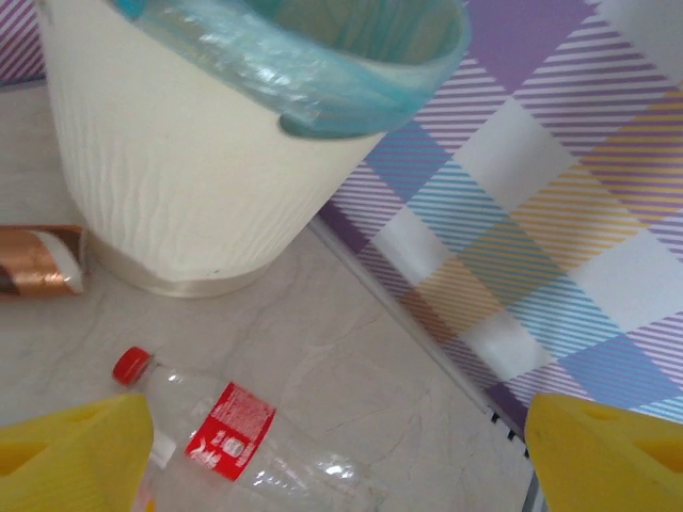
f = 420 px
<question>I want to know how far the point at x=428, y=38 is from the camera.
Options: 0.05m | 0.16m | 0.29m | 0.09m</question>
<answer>0.29m</answer>
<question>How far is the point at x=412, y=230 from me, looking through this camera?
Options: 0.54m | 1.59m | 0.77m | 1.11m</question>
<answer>0.54m</answer>
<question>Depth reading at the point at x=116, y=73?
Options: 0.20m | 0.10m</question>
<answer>0.20m</answer>
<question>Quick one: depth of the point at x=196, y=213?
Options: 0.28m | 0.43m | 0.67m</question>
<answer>0.28m</answer>
